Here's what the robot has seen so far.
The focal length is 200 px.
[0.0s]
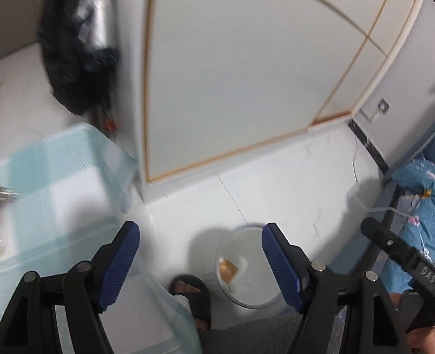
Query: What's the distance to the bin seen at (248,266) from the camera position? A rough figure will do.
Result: roughly 569 mm
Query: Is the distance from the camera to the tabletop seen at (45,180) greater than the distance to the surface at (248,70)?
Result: no
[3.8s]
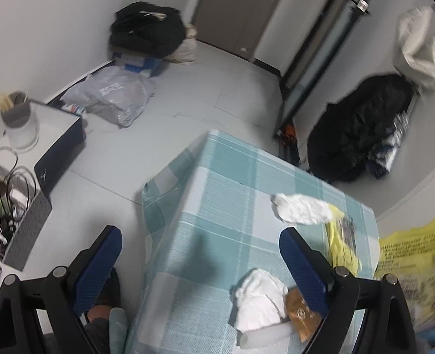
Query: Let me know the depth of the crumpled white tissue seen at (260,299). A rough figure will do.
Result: roughly 174 mm
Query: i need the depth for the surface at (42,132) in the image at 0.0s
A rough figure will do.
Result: roughly 646 mm
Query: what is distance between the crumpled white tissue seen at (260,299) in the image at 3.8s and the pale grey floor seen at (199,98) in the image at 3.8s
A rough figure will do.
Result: roughly 1134 mm
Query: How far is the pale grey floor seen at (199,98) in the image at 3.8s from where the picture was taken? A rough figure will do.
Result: roughly 1134 mm
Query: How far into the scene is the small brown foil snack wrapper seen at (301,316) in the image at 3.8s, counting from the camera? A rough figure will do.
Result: roughly 160 mm
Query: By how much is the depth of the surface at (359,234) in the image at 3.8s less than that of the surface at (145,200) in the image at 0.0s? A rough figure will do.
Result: 299 mm
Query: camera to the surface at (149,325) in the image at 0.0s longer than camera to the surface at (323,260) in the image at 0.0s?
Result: no
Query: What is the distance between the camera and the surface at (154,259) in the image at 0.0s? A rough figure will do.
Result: roughly 548 mm
